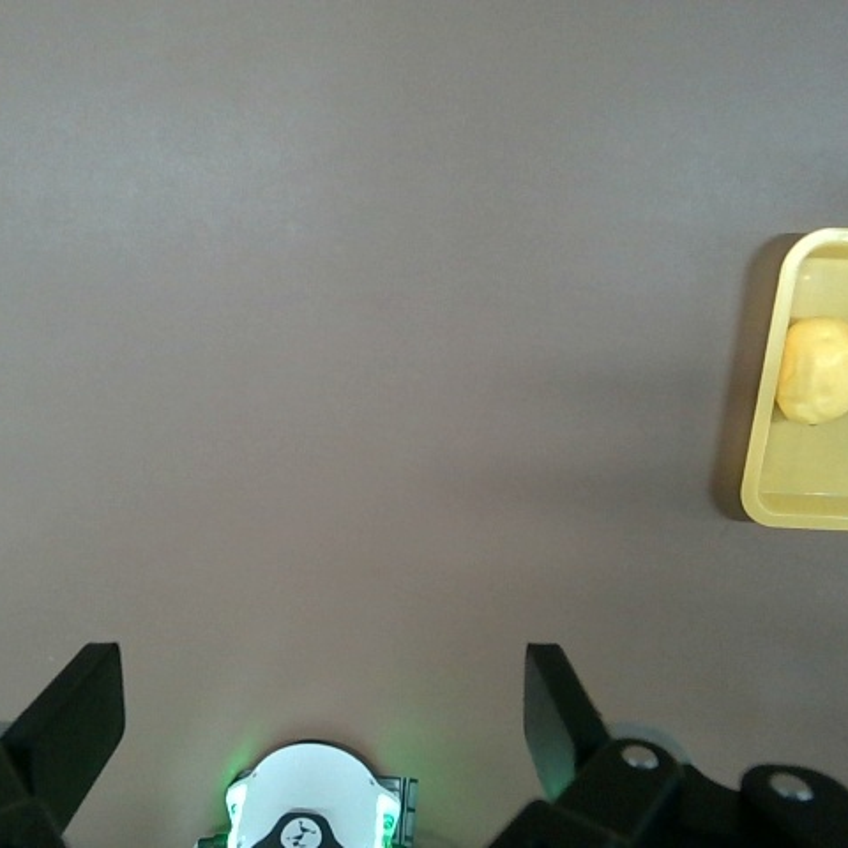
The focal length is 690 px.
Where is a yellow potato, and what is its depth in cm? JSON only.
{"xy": [824, 354], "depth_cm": 55.4}
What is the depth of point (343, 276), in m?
0.601
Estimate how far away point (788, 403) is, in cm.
57.9
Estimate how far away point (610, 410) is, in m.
0.617
